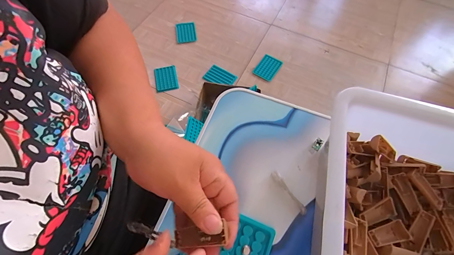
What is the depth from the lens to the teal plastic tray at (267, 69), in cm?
110.0
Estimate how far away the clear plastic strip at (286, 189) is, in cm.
30.6
